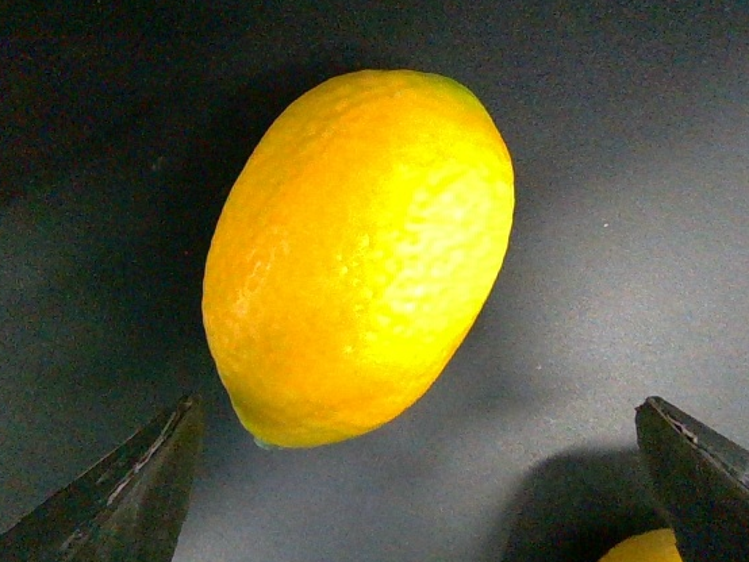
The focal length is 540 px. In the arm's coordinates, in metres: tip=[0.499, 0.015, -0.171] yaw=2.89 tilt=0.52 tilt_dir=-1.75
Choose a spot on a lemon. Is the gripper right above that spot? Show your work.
Lemon: pixel (361, 238)
Where the gripper would land: (414, 416)
Offset right in the picture ≈ -0.009 m
Offset up in the picture ≈ 0.032 m
Picture right, in the arm's axes = (cos(yaw), sin(yaw)) = (cos(2.89), sin(2.89)) = (-0.969, 0.249)
Picture up, in the arm's axes = (-sin(yaw), cos(yaw)) = (-0.249, -0.969)
Move = offset right · picture right + offset up · picture up = -0.009 · (-0.969, 0.249) + 0.032 · (-0.249, -0.969) = (0.001, -0.033) m
New position = tip + move = (0.499, 0.015) + (0.001, -0.033) = (0.500, -0.018) m
Distance to move = √(0.001² + (-0.033)²) = 0.033 m
Lined up (within 0.02 m)? 0.033 ≥ 0.02, so no
